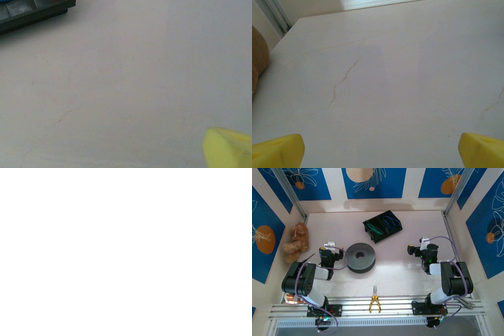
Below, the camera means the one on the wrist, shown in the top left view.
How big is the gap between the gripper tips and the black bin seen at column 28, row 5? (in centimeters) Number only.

19.2

